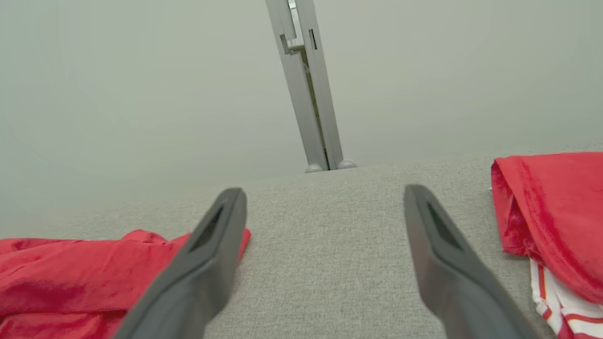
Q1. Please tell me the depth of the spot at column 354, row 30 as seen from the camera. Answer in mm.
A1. Looks like 689 mm.

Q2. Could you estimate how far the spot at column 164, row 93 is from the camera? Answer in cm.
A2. Around 81.6 cm.

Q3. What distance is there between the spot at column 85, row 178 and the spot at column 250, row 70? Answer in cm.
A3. I get 51.6 cm.

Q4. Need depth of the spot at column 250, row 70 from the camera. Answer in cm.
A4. The spot at column 250, row 70 sits about 75.9 cm away.

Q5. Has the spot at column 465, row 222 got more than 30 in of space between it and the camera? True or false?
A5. False

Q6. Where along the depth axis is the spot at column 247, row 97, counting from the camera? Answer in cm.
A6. Estimated at 78.5 cm.

